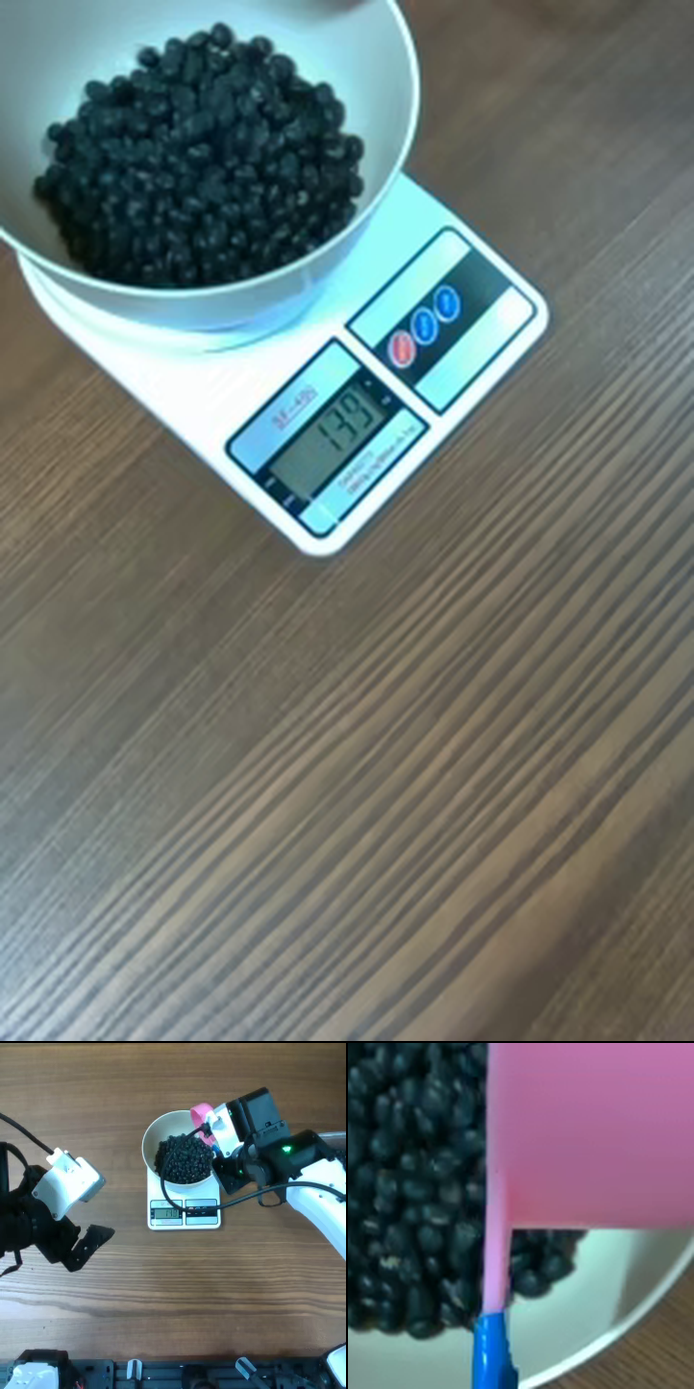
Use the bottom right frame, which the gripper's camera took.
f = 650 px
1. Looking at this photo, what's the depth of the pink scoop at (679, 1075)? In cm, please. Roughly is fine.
The pink scoop at (679, 1075) sits about 8 cm away.
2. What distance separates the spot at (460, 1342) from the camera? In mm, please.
Its depth is about 185 mm.
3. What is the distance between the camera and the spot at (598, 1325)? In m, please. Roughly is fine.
Close to 0.15 m.
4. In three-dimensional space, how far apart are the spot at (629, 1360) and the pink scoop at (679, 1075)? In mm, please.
They're about 180 mm apart.
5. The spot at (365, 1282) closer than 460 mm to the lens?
yes
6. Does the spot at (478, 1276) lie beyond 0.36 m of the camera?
no
